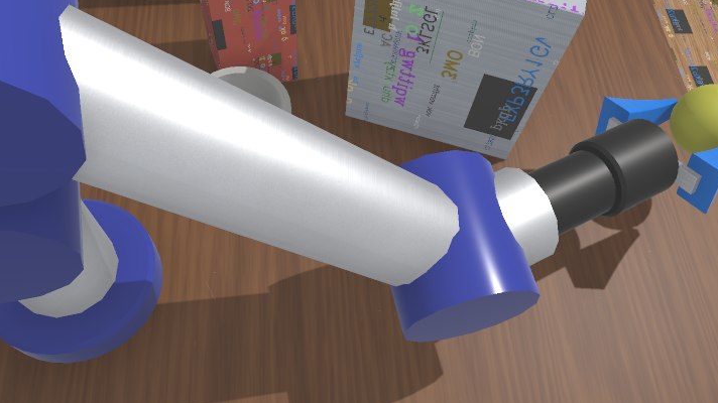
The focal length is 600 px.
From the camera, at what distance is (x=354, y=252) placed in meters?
0.362

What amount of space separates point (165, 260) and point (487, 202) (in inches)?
11.14

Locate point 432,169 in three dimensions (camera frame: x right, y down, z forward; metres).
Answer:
(0.051, -0.022, 0.414)

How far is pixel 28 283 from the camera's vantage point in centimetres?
36.4

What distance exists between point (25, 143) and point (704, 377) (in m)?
0.536

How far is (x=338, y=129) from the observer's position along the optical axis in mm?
601

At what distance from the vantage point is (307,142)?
33.2 cm

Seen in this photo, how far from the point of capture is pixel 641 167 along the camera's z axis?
0.455 m

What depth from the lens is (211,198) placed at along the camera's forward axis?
1.014 ft

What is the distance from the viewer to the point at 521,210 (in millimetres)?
418

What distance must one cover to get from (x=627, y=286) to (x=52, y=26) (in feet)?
1.624

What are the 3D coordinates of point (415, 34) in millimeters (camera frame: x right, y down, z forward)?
(46, -135, 489)

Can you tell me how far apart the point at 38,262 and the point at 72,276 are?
28 millimetres

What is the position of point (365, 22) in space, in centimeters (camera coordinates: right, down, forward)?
(0.6, -14.5, 49.3)

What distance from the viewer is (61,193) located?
0.346 meters

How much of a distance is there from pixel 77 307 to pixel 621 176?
0.420 m

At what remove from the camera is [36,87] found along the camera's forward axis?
23.2 centimetres

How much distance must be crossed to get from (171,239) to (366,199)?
0.251m
